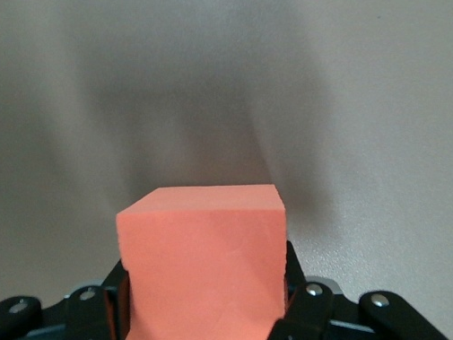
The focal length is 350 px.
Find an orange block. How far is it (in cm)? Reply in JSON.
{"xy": [203, 248], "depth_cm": 12.1}
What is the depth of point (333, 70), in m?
0.182
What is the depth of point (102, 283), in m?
0.121
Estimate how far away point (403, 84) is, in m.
0.179
